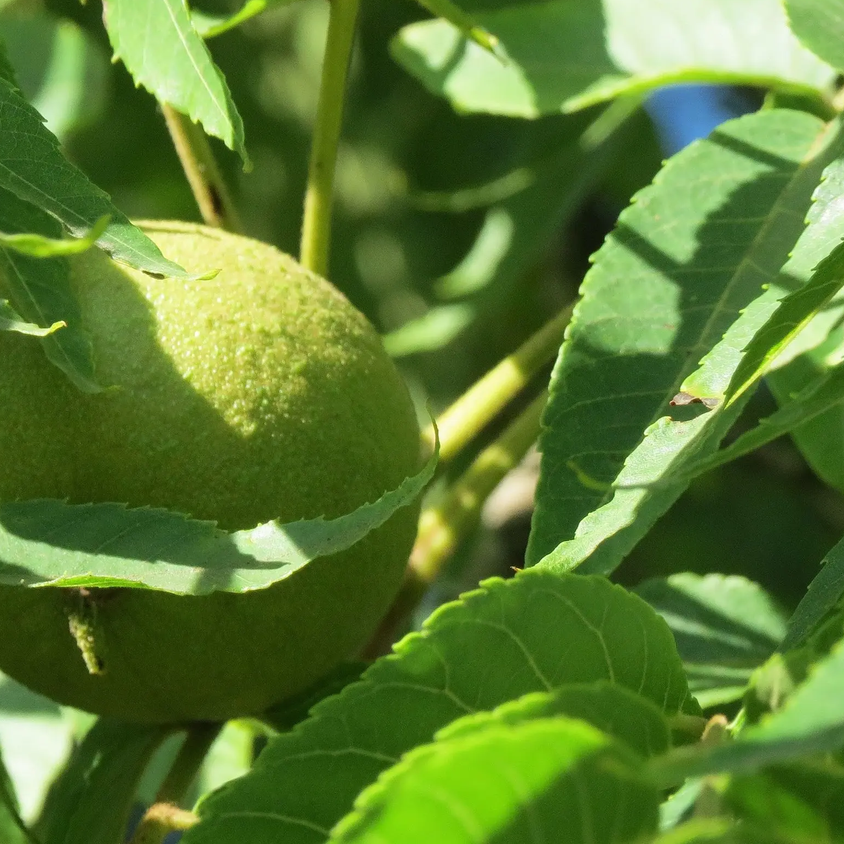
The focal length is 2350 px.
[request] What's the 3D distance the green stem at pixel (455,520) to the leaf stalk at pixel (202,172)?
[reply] 0.047 m
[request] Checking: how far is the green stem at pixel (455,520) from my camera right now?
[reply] 0.253 m
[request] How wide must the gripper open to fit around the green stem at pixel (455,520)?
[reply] 0.005 m
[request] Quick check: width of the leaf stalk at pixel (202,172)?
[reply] 0.003 m
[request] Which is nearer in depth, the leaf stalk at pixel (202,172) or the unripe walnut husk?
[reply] The unripe walnut husk
